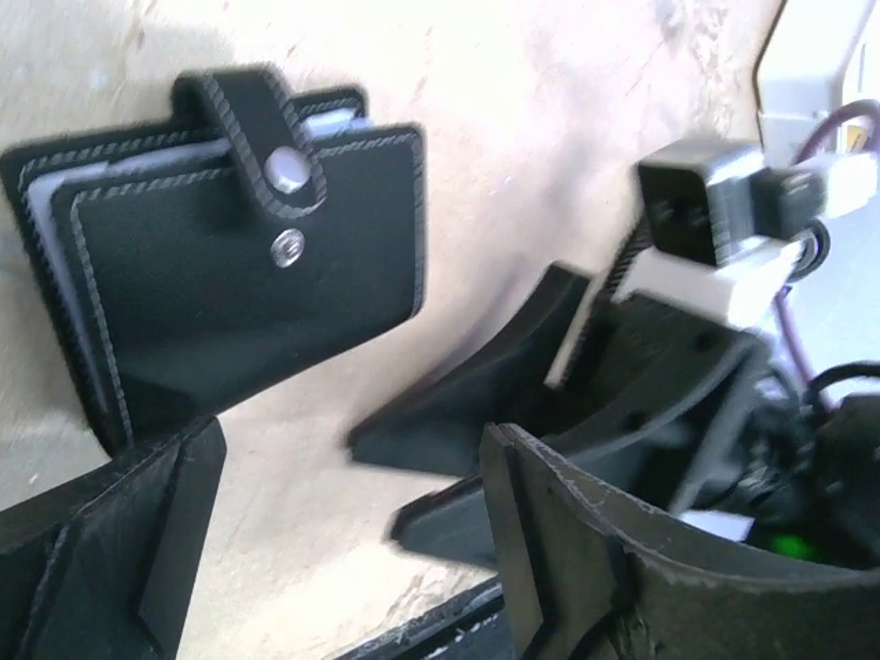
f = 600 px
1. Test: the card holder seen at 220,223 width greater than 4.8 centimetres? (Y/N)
Y
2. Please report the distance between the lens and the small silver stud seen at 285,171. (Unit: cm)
13.1 centimetres
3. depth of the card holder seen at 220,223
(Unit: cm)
13.9 centimetres
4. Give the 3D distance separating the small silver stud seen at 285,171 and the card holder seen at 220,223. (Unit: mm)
21 millimetres
